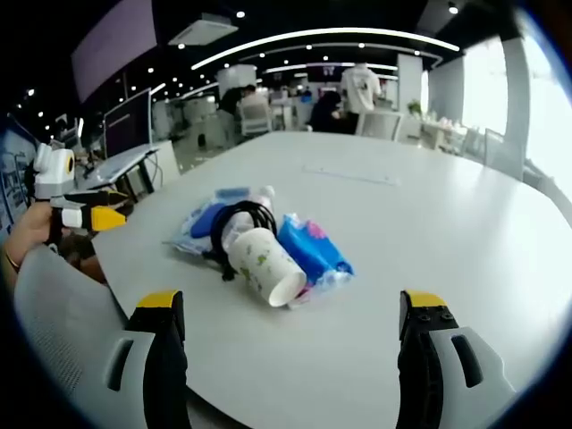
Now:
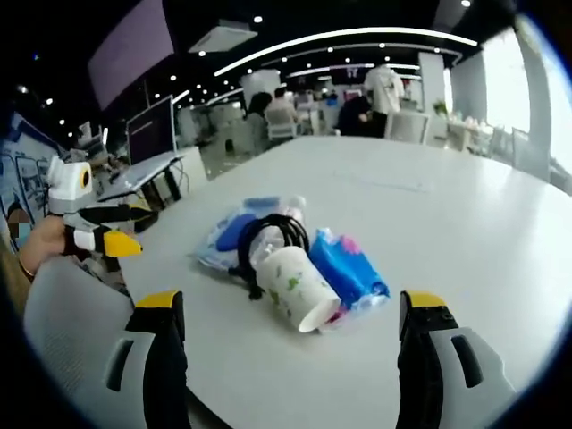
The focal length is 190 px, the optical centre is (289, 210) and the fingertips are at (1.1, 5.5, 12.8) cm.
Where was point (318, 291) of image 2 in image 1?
[285, 266]
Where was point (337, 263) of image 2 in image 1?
[303, 244]
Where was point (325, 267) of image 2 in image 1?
[292, 249]
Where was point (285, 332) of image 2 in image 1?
[257, 308]
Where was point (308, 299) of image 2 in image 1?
[276, 273]
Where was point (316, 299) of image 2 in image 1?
[283, 273]
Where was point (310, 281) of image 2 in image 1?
[277, 258]
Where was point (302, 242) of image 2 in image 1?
[270, 226]
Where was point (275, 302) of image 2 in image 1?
[247, 278]
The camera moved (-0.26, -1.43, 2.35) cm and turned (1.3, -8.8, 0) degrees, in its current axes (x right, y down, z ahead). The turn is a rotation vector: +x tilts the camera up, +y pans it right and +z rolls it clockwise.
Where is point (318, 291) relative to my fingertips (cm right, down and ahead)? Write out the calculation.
Match in image 1: (285, 266)
Lens distortion: too large to triangulate
Depth ≈ 16.5 cm
Right of the camera ≈ 2.7 cm
Down from the camera ≈ 7.6 cm
Offset = (right, down, depth) - fingertips = (2.7, 7.6, 16.5) - (1.1, 5.5, 12.8) = (1.6, 2.1, 3.7) cm
Between the fingers? no
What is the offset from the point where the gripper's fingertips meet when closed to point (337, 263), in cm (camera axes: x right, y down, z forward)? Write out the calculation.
Match in image 1: (303, 244)
Lens distortion: too large to triangulate
Depth ≈ 22.4 cm
Right of the camera ≈ 5.9 cm
Down from the camera ≈ 6.5 cm
Offset = (right, down, depth) - fingertips = (5.9, 6.5, 22.4) - (1.1, 5.5, 12.8) = (4.8, 1.0, 9.6) cm
Between the fingers? no
